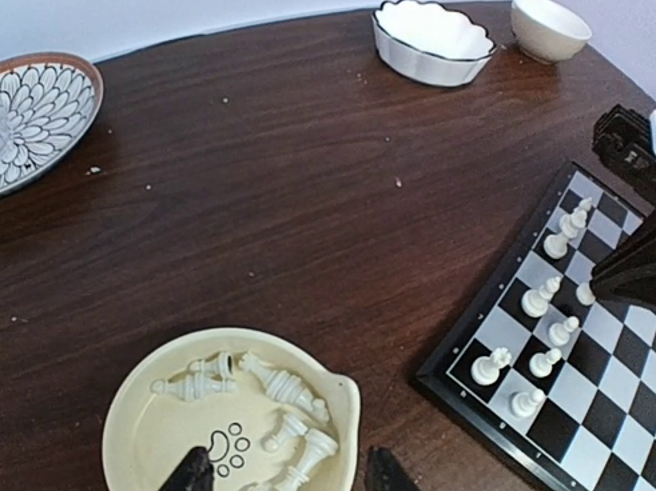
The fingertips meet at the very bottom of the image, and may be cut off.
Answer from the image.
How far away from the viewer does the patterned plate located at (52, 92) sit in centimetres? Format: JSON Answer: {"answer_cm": 39.4}
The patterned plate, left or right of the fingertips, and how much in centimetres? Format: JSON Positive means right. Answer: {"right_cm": -23.8}
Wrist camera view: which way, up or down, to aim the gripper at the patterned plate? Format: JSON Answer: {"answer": "up"}
